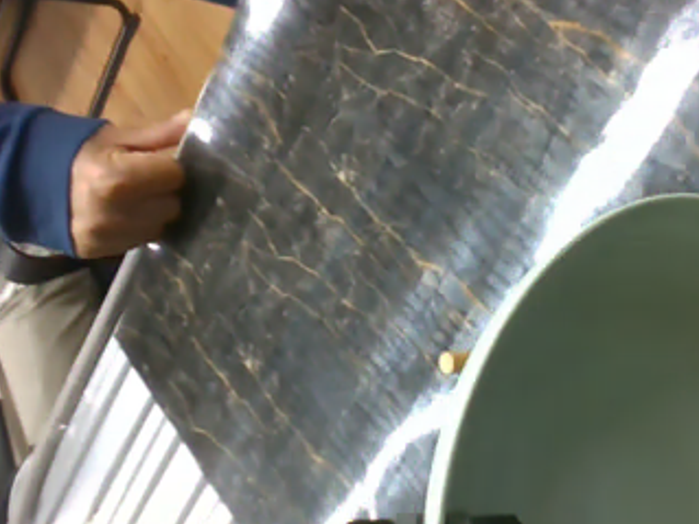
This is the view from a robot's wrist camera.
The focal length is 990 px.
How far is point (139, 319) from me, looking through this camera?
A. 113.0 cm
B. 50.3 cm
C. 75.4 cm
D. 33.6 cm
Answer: C
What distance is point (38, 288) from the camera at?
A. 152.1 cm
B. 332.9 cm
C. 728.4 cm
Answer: A
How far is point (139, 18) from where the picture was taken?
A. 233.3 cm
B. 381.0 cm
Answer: A
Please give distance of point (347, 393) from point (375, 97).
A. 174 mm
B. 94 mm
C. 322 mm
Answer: A
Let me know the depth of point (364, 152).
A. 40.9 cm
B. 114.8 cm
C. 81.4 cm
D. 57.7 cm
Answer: D
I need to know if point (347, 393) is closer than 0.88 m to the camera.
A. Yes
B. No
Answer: A
